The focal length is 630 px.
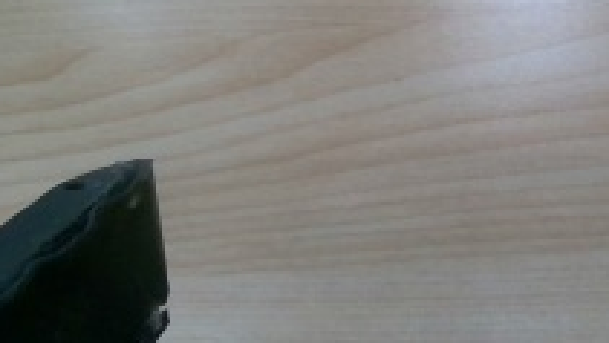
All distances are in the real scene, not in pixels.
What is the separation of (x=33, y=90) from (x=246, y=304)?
11.4 centimetres

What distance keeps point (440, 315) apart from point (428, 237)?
0.064 feet

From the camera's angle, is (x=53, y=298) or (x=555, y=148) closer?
(x=53, y=298)

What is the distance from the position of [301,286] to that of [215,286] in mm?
20

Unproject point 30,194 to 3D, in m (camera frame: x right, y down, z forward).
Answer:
(-0.072, 0.006, 0.183)

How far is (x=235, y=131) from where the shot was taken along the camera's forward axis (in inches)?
7.06

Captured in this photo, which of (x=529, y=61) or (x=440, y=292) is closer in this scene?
(x=440, y=292)

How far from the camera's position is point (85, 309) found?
0.07 m

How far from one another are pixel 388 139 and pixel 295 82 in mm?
38

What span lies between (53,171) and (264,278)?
0.08 metres

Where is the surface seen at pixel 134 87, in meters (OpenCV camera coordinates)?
(-0.051, -0.026, 0.202)

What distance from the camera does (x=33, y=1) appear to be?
250 millimetres

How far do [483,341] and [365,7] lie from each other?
118 mm

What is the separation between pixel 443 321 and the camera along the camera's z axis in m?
0.13

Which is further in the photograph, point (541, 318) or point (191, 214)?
point (191, 214)

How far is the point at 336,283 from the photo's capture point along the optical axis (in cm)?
14.1

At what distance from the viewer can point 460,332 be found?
126 millimetres

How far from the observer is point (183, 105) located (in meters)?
0.19

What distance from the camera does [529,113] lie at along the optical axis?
156 mm

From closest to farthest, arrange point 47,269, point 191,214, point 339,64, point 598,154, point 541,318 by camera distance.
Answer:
point 47,269 < point 541,318 < point 598,154 < point 191,214 < point 339,64

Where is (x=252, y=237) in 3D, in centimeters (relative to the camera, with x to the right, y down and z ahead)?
(-1.2, 1.6, 15.5)

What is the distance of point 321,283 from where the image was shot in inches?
5.60

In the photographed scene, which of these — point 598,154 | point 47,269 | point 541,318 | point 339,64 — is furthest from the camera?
point 339,64
